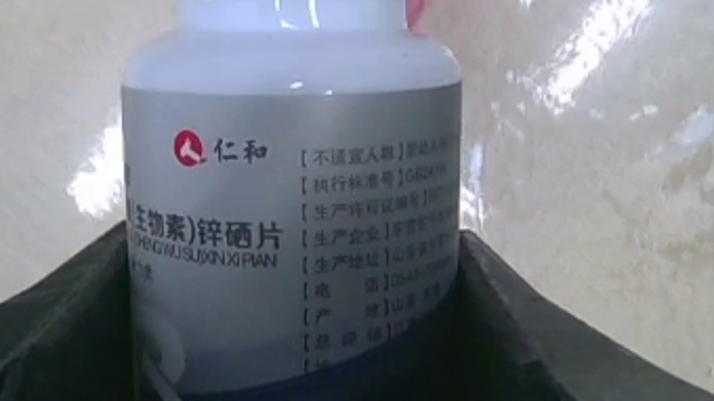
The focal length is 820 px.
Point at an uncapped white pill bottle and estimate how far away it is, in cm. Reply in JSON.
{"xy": [290, 229], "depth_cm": 10.2}
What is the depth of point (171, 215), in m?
0.106
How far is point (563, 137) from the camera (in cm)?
24.8
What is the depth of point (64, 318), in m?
0.099
